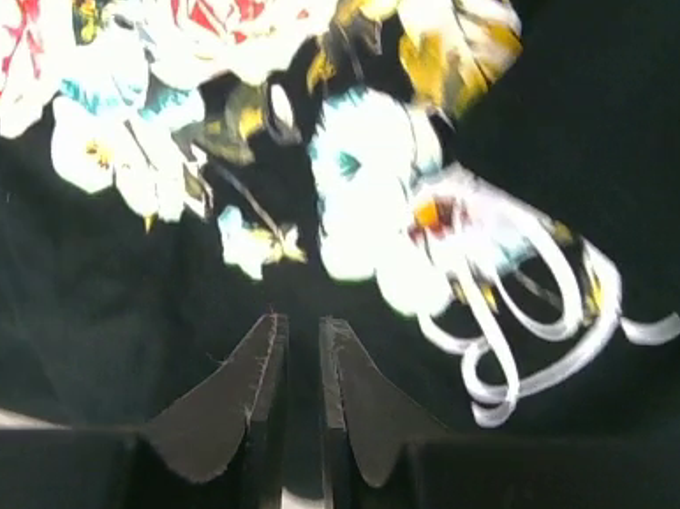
Input: what depth is the spot at pixel x=354, y=37 at
Answer in cm.
Output: 16.7
Input: At what distance from the camera does the spot at pixel x=467, y=199 appear, in cm?
Output: 17.2
Input: Distance to the spot at pixel x=103, y=67 exceeds distance to the spot at pixel x=677, y=108 by how much, in cm?
Output: 4.5
Input: What depth would a depth sensor at the camera report for the spot at pixel x=265, y=110, in cm?
Output: 18.3
Input: distance camera the spot at pixel x=436, y=374
Answer in cm.
Output: 19.5
Input: Please report the distance between the lens and the spot at pixel x=210, y=34. Answer in cm.
Output: 17.9
Input: How far off is the spot at pixel x=103, y=67 from the spot at pixel x=677, y=108, in cm?
Output: 14.7
